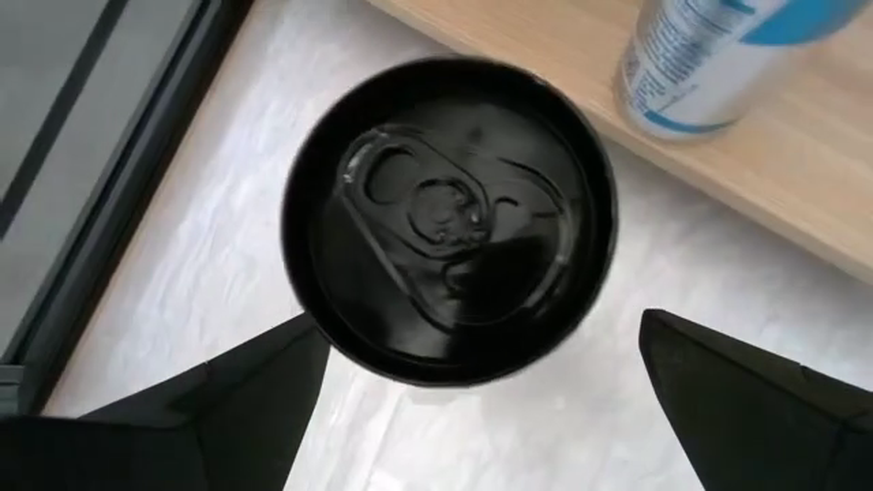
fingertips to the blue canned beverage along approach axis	1.4 inches
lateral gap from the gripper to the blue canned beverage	right: 2.6 inches
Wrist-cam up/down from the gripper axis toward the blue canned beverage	up
